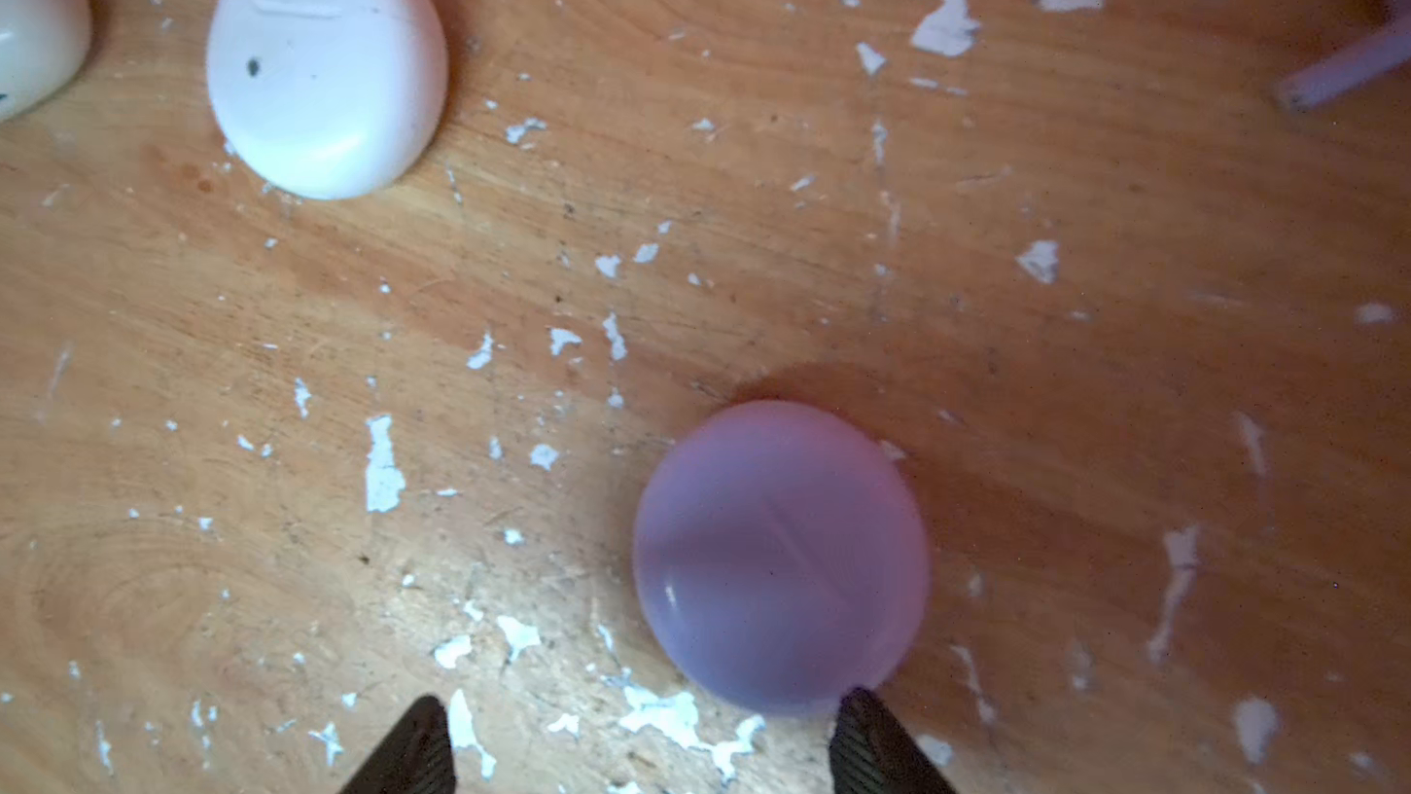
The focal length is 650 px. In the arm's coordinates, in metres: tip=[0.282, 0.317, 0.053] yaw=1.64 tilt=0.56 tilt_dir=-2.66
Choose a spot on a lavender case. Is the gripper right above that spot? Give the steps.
Lavender case: pixel (781, 557)
Spot straight below the gripper: (662, 673)
Error right in the picture ≈ 0.019 m
Error up in the picture ≈ 0.020 m
Picture right, in the arm's axes = (cos(yaw), sin(yaw)) = (cos(1.64), sin(1.64)) = (-0.069, 0.998)
Picture up, in the arm's axes = (-sin(yaw), cos(yaw)) = (-0.998, -0.069)
Move = error right × picture right + error up × picture up = 0.019 × (-0.069, 0.998) + 0.020 × (-0.998, -0.069) = (-0.021, 0.018) m
New position = tip + move = (0.282, 0.317) + (-0.021, 0.018) = (0.261, 0.335) m
Distance to move = √((-0.021)² + 0.018²) = 0.028 m
Lined up (within 0.02 m)? 0.028 ≥ 0.02, so no
